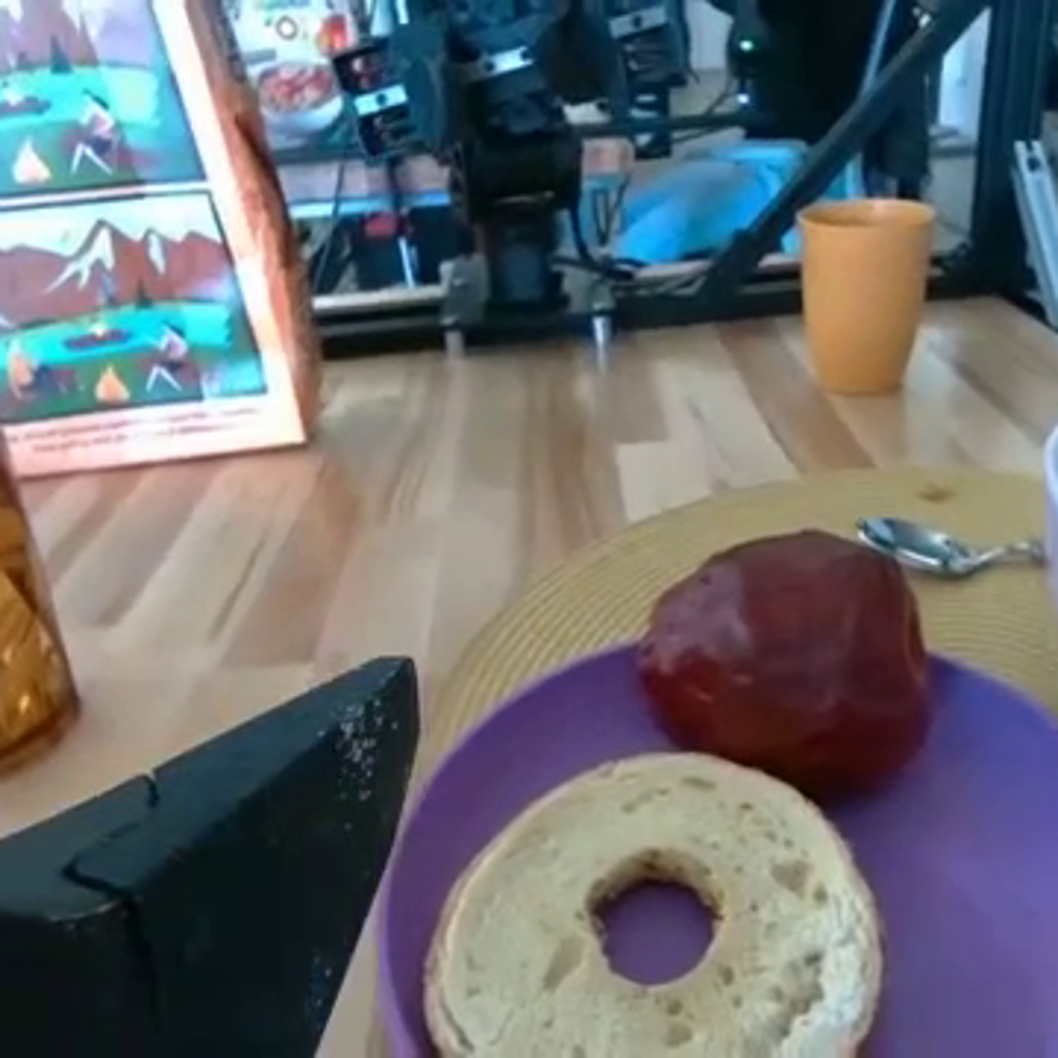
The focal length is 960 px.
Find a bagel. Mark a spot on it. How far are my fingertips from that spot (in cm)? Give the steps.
Where the fingertips would meet: at (755, 704), depth ≈ 11.0 cm
Bagel: at (692, 821), depth ≈ 25.3 cm
Ahead = object depth − fingertip depth = 25.3 − 11.0 = 14.3 cm
Right of the fingertips ≈ -0.4 cm
Down from the fingertips ≈ 5.6 cm
Total distance = √(ahead² + right² + down²) = √(14.3² + (-0.4)² + 5.6²) = 15.4 cm
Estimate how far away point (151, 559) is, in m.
0.454
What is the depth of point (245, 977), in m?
0.072
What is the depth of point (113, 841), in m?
0.063
